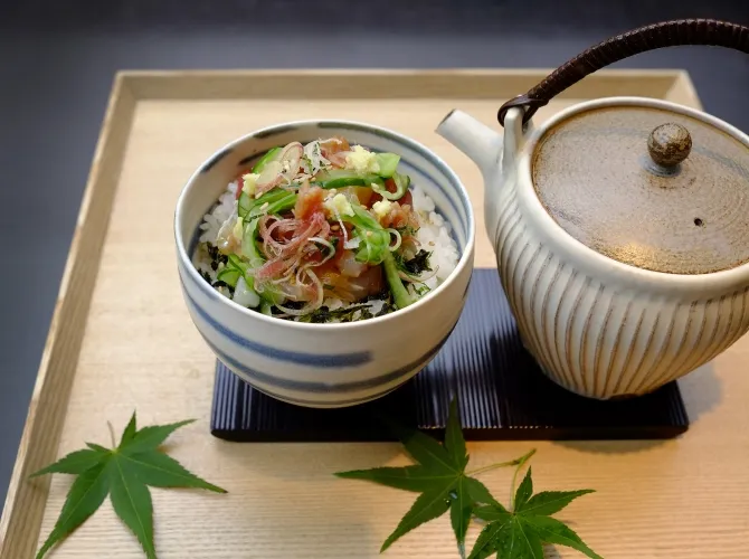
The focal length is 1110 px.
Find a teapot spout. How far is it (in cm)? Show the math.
Location: (472, 140)
Edges: (445, 116), (499, 162)
Span in pixels = √((499 - 445)² + (162 - 116)²) = 71 px
True span ≈ 2.9 cm
Distance = focal length × true span / span in pixels = 1110 × 2.9 / 71 = 45.3 cm
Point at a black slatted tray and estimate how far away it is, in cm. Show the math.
Location: (479, 392)
Edges: (214, 403), (676, 386)
Span in pixels = √((676 - 214)² + (403 - 386)²) = 462 px
True span ≈ 19.2 cm
Distance = focal length × true span / span in pixels = 1110 × 19.2 / 462 = 46.1 cm
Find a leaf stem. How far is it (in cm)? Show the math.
Location: (514, 476)
Edges: (510, 509), (532, 448)
Span in pixels = √((532 - 510)² + (509 - 448)²) = 65 px
True span ≈ 2.6 cm
Distance = focal length × true span / span in pixels = 1110 × 2.6 / 65 = 44.4 cm
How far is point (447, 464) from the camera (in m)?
0.44
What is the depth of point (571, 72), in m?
0.42
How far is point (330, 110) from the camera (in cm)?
60.7
